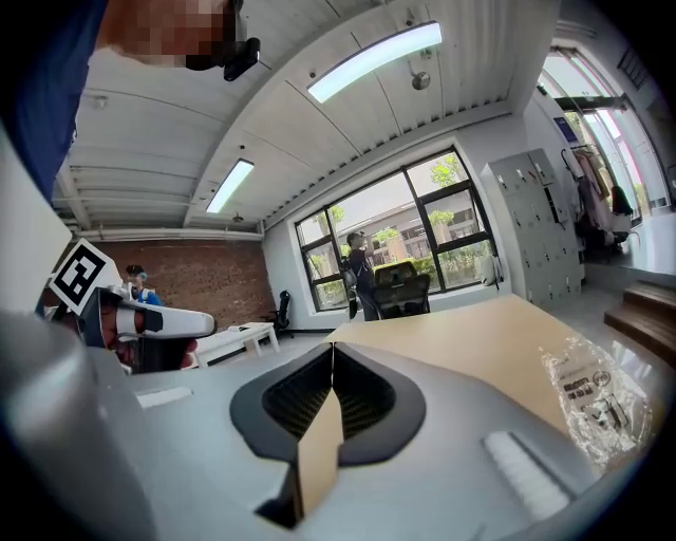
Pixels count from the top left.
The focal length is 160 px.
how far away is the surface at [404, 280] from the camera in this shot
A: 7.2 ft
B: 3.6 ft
B
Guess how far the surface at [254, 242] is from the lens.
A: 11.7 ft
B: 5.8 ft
A
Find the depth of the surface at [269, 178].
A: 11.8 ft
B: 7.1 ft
B
